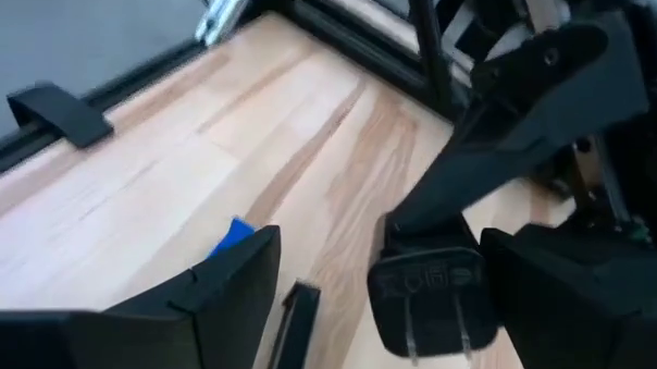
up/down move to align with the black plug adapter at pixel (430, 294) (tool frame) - 0.003 m down.
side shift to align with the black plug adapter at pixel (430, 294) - 0.010 m right.
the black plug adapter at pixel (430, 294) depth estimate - 0.091 m.
